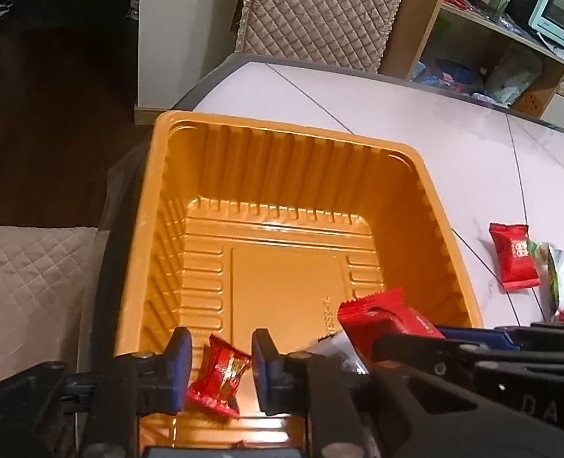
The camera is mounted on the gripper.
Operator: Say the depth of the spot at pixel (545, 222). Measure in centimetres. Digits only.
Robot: 45.4
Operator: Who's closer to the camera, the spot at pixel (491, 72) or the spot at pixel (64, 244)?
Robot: spot at pixel (64, 244)
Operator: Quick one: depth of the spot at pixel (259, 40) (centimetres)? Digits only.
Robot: 104.9
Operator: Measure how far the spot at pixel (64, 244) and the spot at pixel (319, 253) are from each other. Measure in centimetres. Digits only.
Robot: 50.3
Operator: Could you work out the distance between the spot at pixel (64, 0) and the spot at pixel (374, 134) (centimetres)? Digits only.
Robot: 269.0
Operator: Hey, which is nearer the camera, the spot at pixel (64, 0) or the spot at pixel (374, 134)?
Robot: spot at pixel (374, 134)
